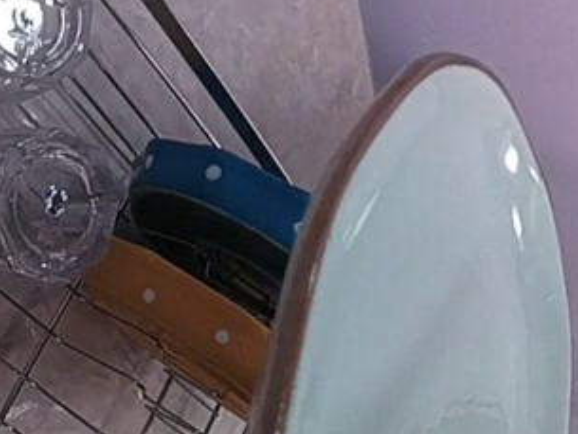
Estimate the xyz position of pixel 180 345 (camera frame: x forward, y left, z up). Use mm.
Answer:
(298, 49, -59)

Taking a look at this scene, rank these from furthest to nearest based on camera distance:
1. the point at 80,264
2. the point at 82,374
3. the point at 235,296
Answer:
the point at 82,374, the point at 235,296, the point at 80,264

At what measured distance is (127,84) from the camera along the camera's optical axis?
1.490ft

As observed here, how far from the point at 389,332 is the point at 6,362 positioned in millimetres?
295

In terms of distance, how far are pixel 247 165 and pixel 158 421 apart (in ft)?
0.78

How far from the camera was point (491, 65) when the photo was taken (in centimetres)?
74.9

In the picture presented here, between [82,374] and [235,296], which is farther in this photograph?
[82,374]

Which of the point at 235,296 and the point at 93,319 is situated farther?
the point at 93,319

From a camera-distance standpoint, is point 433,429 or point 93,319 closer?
point 433,429

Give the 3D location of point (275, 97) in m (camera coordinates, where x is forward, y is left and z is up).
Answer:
(0.602, 0.012, 0.108)

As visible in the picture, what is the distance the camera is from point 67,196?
278 millimetres

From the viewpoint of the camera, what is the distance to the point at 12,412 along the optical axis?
1.217 ft

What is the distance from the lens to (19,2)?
0.26 metres

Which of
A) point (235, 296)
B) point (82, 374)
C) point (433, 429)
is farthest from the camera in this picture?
point (82, 374)

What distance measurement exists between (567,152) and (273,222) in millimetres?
531

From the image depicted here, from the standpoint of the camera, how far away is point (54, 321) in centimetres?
38.8

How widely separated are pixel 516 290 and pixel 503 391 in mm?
34

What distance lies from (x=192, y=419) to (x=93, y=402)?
101 mm

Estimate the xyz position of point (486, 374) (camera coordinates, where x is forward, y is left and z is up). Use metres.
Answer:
(0.188, -0.058, -0.046)

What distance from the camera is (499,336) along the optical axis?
189mm

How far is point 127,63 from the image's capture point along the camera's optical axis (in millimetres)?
453

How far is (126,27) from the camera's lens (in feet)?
1.48

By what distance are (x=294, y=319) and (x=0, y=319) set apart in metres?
0.34
